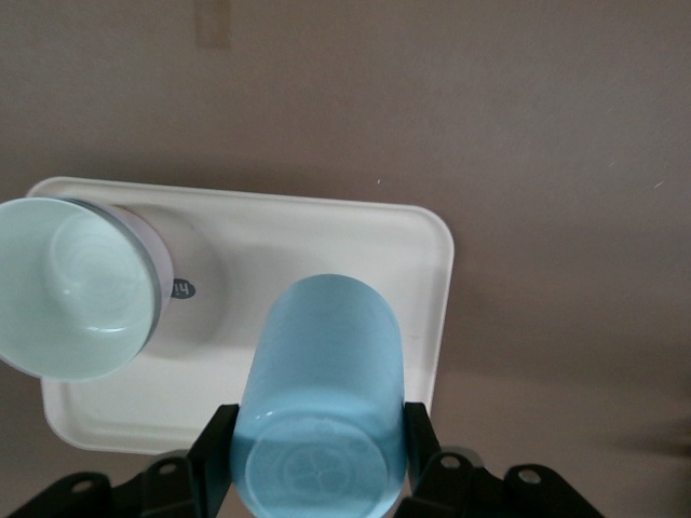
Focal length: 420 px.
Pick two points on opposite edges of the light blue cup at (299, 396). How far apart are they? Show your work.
Real span ≈ 5.6 cm
Endpoints: (243, 396), (403, 396)
Span in the image = 403 - 243 = 160 px
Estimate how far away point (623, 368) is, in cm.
33.4
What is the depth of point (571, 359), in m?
0.332
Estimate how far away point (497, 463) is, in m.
0.358
